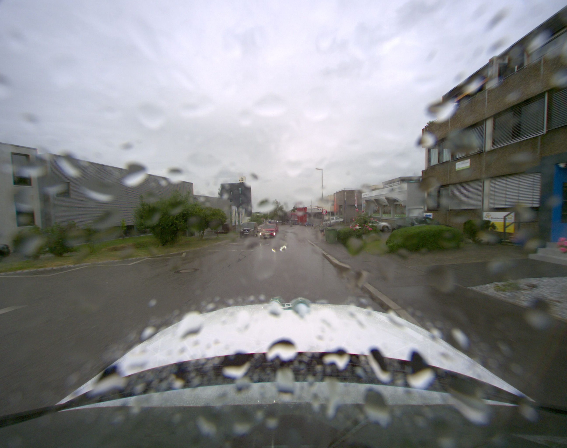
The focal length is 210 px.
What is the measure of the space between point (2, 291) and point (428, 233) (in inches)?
537

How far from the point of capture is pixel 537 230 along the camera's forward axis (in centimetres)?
660

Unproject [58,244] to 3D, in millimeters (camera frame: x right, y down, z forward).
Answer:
(-11034, 1040, 10235)

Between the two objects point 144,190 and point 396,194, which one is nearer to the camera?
point 396,194

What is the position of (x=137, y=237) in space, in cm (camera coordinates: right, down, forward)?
(-1770, 172, 2512)

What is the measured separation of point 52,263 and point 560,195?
1806 centimetres

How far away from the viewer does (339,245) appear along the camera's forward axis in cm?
1301

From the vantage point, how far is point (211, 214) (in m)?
20.1

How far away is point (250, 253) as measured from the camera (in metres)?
10.9

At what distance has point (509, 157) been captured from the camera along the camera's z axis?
1044cm

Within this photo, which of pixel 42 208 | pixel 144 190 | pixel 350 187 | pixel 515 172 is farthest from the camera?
pixel 350 187

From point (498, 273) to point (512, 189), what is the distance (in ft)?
27.5

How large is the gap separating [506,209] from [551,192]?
5.64 m

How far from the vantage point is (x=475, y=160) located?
40.3 feet

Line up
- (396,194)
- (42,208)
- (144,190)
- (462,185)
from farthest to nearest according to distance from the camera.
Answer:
(144,190) → (396,194) → (42,208) → (462,185)

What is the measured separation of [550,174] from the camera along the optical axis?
629 cm

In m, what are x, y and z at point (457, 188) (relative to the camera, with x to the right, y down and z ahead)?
(11.04, -2.22, 13.74)

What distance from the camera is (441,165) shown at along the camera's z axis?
14.9 meters

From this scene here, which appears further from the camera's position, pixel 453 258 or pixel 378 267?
pixel 453 258

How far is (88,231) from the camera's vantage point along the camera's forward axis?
1165 centimetres

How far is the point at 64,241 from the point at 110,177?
677 inches

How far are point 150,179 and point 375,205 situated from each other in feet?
114

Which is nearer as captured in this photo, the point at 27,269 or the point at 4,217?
the point at 27,269
